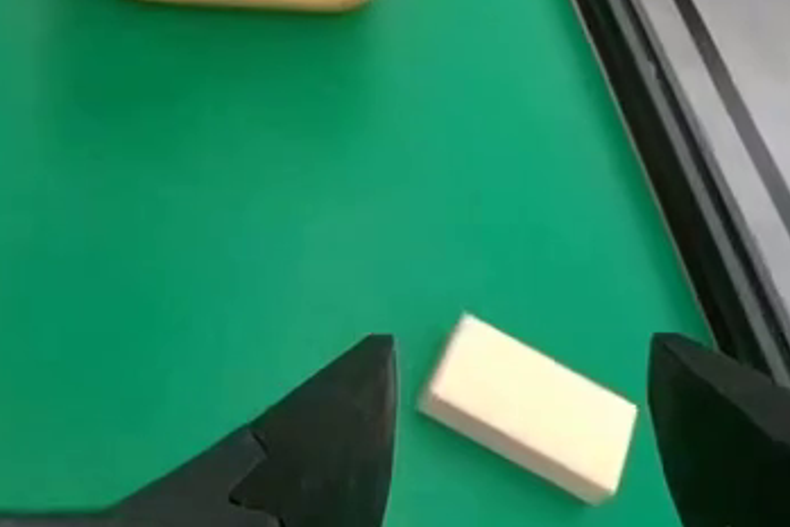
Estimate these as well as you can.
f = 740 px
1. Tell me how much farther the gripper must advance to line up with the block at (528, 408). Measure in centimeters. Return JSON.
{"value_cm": 8.7}
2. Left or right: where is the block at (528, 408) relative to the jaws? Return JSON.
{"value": "right"}
